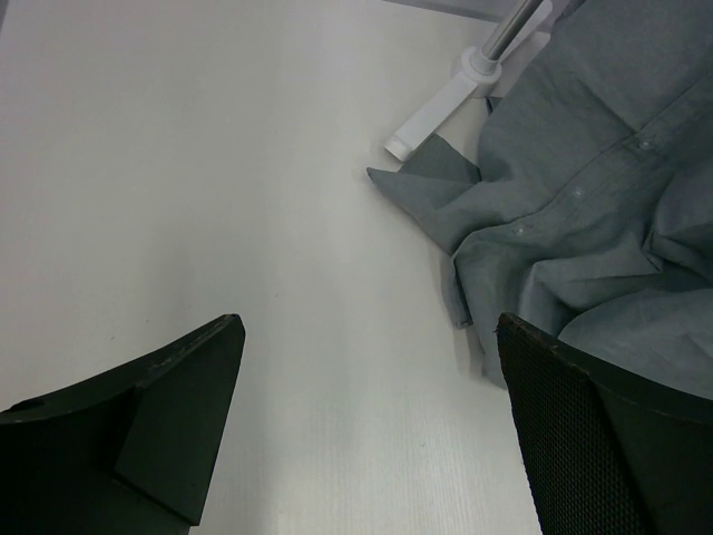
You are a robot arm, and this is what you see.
<question>Using depth, how far is the point at (x=452, y=119) from the point at (x=365, y=167), in metres? Round it.</question>
<answer>Between the point at (x=452, y=119) and the point at (x=365, y=167), the distance is 0.14m.</answer>
<question>Which is farther from the spot the photo was taken from, the point at (x=315, y=289) or the point at (x=491, y=81)?</question>
<answer>Comparing how far the point at (x=315, y=289) and the point at (x=491, y=81) are from the camera, the farther is the point at (x=491, y=81).</answer>
<question>Roughly how far is the point at (x=530, y=249) from the point at (x=188, y=343) in the actual scene, in metres? Round it.</question>
<answer>The point at (x=530, y=249) and the point at (x=188, y=343) are 0.39m apart.</answer>
<question>ok so the point at (x=217, y=388) and the point at (x=365, y=167), which one is further away from the camera in this shot</question>
<answer>Of the point at (x=217, y=388) and the point at (x=365, y=167), the camera is farther from the point at (x=365, y=167).</answer>
